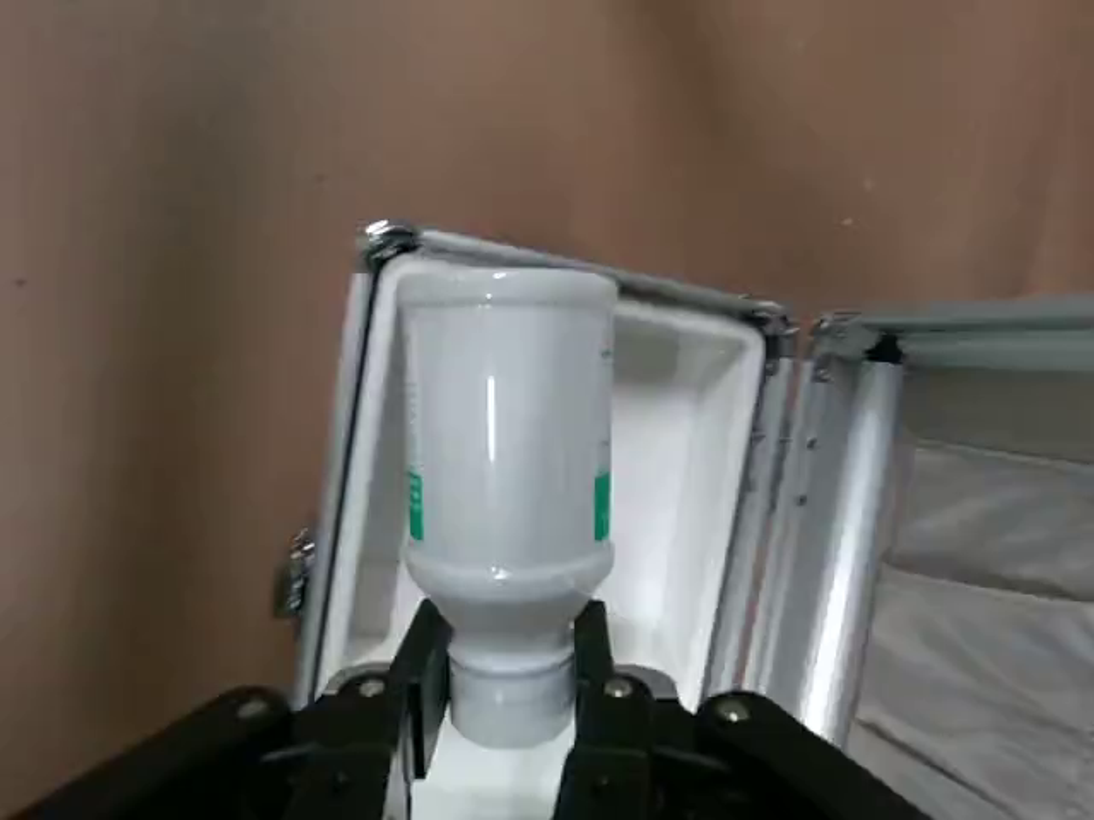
- Is the hydrogen peroxide's width bigger than 5.5 cm?
- no
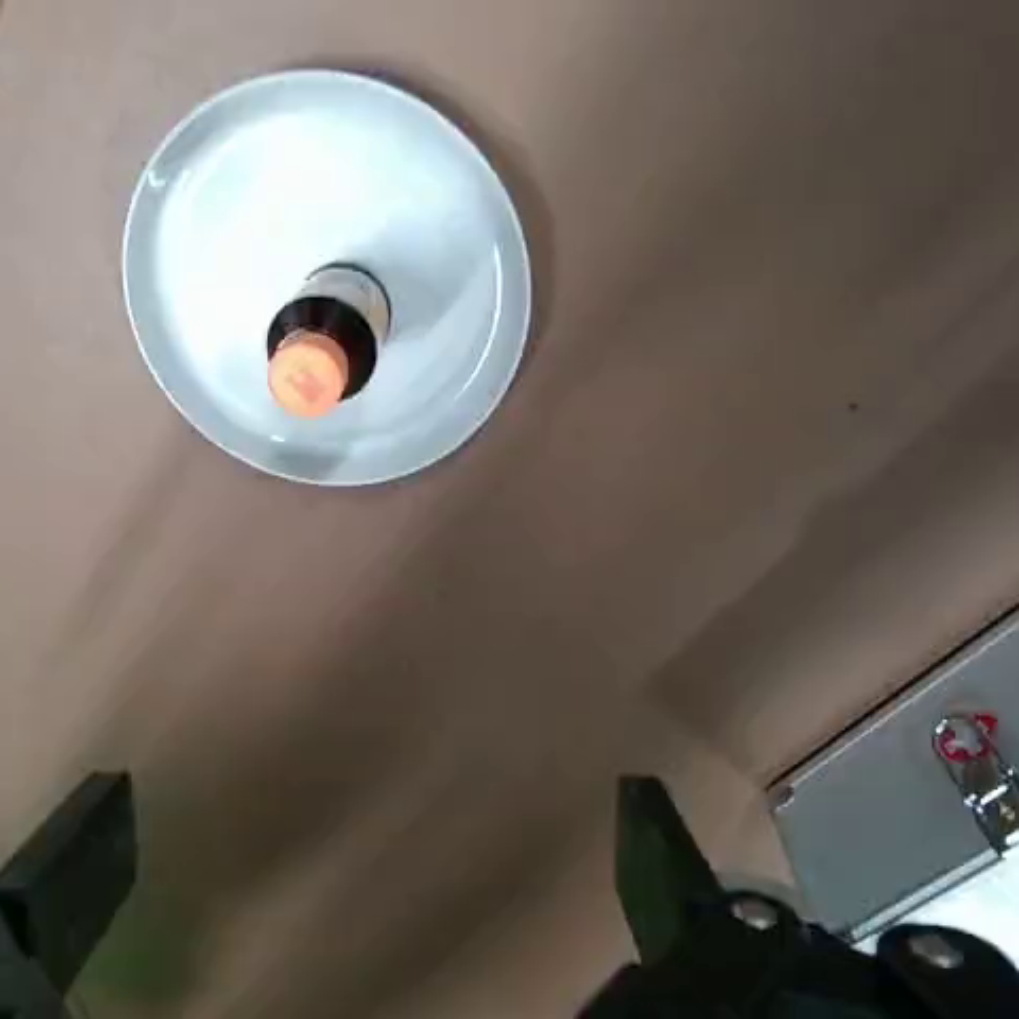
- Is the gray plate's width bigger than 10 cm?
- yes
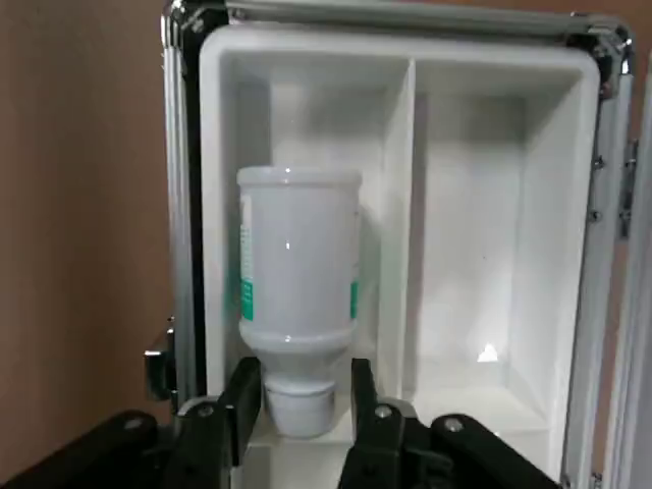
- Is the white hydrogen peroxide bottle's width bigger than 9 cm?
- no
